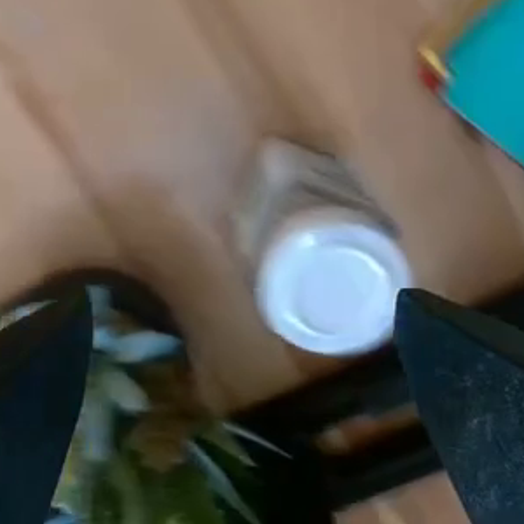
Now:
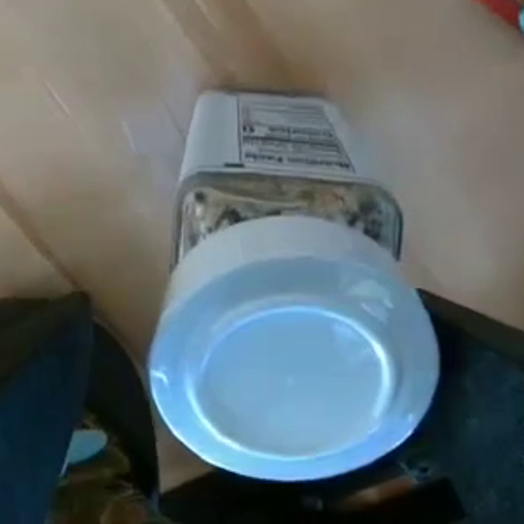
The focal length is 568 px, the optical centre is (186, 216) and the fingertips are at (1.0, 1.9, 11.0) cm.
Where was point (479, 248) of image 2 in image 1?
[426, 251]
